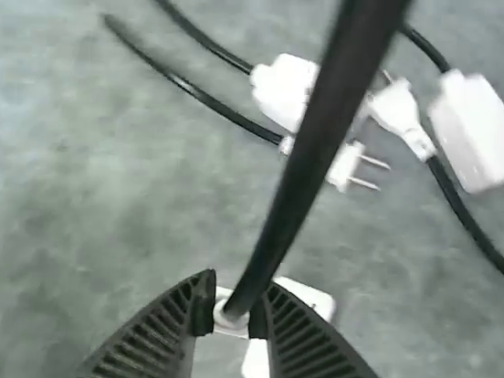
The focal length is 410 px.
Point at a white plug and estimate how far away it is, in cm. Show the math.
Pixel: (481, 141)
Opposite edges: (446, 74), (502, 182)
Span in pixels = sqrt((502 - 446)^2 + (182 - 74)^2) = 122 px
Actual span ≈ 5.7 cm
Depth = focal length * actual span / span in pixels = 410 * 5.7 / 122 = 19.2 cm
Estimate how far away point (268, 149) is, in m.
0.219
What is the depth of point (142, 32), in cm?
22.9
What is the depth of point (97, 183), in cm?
22.2
